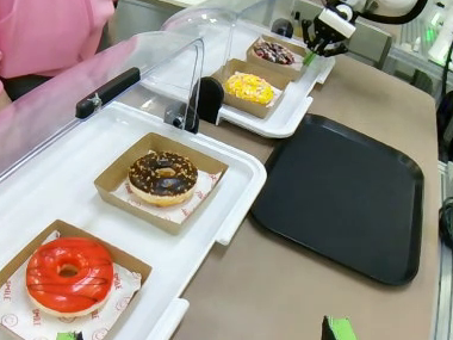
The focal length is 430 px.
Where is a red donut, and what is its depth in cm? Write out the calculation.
Pixel: (69, 271)
Opposite edges: (26, 277), (112, 277)
Apparent span = 112 - 26 = 86 px
Actual span ≈ 8.9 cm
Depth = focal length * actual span / apparent span = 430 * 8.9 / 86 = 44.5 cm
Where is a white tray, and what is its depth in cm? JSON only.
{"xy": [51, 187], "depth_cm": 55.6}
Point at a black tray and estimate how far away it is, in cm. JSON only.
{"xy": [342, 193], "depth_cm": 63.4}
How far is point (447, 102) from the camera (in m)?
1.97
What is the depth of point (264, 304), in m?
0.48
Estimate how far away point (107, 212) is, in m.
0.54
